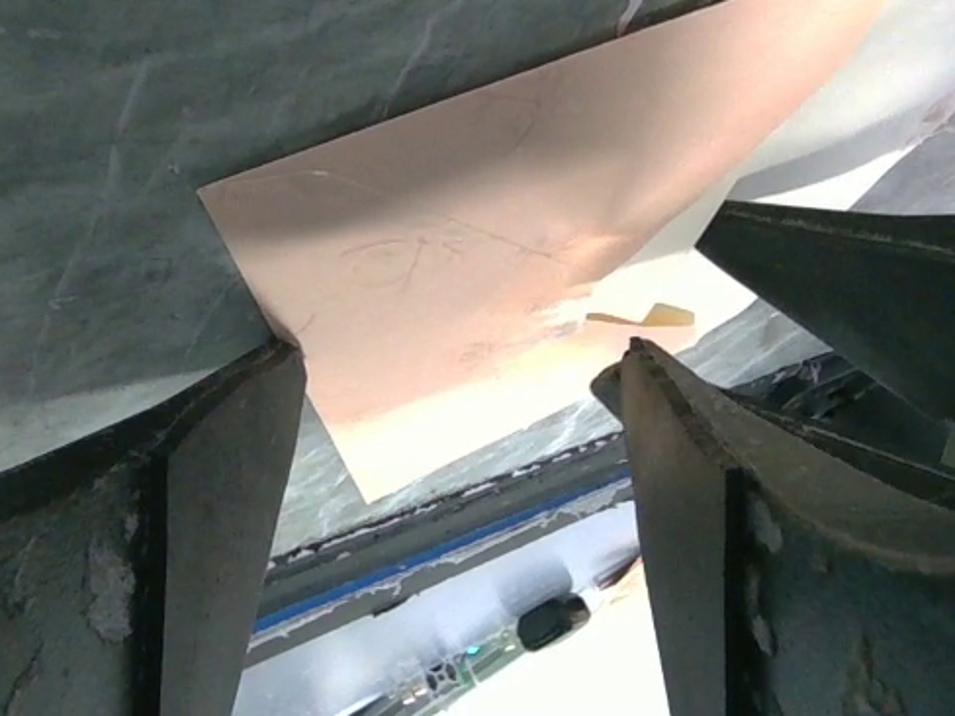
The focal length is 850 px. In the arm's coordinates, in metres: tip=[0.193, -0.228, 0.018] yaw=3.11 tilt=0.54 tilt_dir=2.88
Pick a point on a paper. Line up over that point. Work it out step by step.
Paper: pixel (429, 241)
Spot straight below the gripper: (420, 297)
Gap right in the picture ~ 0.002 m
Gap up in the picture ~ 0.018 m
Picture right, in the arm's axes = (cos(yaw), sin(yaw)) = (cos(3.11), sin(3.11)) = (-1.000, 0.032)
Picture up, in the arm's axes = (-sin(yaw), cos(yaw)) = (-0.032, -1.000)
Move = gap right * picture right + gap up * picture up = 0.002 * (-1.000, 0.032) + 0.018 * (-0.032, -1.000) = (-0.003, -0.018) m
Target = tip + move = (0.193, -0.228) + (-0.003, -0.018) = (0.190, -0.246) m
Distance to move = sqrt((-0.003)**2 + (-0.018)**2) = 0.018 m
Lined up to begin with (within 0.02 m)? 0.018 < 0.02, so yes
